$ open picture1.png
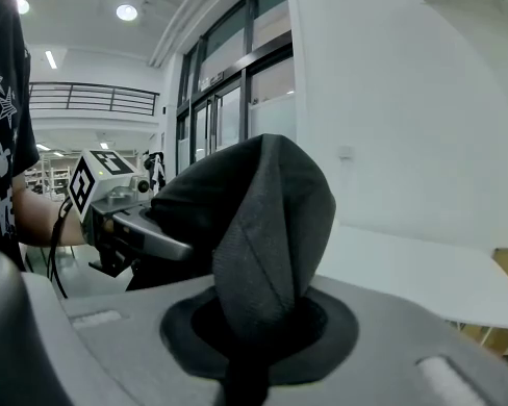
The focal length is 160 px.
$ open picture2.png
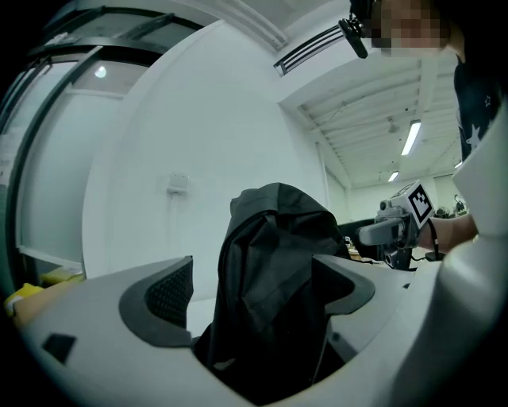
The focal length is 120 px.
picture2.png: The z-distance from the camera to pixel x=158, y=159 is 0.41 m.
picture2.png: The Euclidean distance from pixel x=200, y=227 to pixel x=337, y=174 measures 4.08 m.
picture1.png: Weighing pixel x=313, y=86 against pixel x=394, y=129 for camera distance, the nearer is pixel x=394, y=129.
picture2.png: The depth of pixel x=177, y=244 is 0.43 m.
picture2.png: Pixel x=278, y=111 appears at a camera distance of 1.16 m.
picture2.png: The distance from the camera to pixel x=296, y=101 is 1.14 m.
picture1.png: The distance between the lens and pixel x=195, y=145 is 2.96 m.
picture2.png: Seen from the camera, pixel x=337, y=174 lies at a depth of 3.27 m.
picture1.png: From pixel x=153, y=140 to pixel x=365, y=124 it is 5.69 m.
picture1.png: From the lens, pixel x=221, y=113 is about 2.31 m away.
